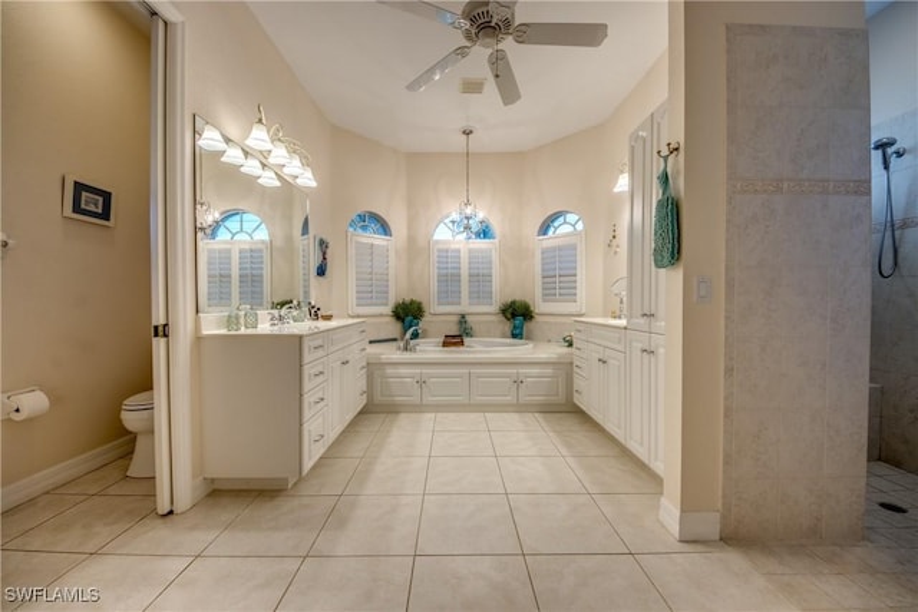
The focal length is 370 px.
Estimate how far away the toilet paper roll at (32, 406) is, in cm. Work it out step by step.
Opposite edges: (9, 400), (50, 400)
Real span: about 21.8 cm
Span in the image = 50 - 9 = 41 px
Distance from the camera = focal length * real span / span in the image = 370 * 21.8 / 41 = 196.7 cm
